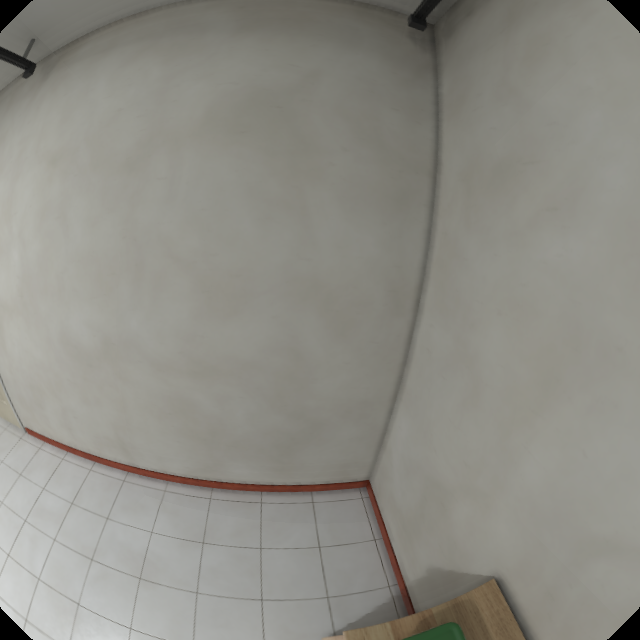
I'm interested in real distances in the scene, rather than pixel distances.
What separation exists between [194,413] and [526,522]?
4.223 ft

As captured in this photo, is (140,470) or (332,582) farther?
(140,470)

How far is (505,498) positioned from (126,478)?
1.903 m

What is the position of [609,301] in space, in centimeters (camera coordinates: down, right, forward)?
(-3.3, 52.2, 25.4)

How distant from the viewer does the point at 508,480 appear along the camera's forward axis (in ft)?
1.445

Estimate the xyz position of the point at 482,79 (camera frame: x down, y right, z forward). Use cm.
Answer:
(-77.7, 52.5, 45.4)

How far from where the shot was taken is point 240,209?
0.803 m

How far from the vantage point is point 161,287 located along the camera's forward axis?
2.786ft

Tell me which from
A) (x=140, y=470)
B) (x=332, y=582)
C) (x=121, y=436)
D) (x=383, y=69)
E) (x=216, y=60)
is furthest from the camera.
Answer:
(x=140, y=470)

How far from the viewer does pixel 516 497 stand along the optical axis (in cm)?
39.6

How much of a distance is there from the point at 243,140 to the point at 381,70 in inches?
24.49

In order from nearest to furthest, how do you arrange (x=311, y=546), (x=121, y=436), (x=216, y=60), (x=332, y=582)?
(x=216, y=60), (x=332, y=582), (x=311, y=546), (x=121, y=436)

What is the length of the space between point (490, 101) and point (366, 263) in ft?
2.421

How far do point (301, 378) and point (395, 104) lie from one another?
3.853 ft

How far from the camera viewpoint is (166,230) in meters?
0.784

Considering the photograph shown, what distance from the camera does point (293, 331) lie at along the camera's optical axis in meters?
0.978

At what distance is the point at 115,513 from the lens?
840mm

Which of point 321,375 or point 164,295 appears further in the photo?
point 321,375

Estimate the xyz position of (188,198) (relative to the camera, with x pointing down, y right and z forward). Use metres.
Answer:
(-0.426, -0.461, 0.760)

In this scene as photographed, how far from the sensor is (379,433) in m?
1.228

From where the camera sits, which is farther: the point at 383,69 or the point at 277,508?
the point at 277,508

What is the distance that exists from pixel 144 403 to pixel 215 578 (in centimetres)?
93.1

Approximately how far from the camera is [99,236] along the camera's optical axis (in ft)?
2.410
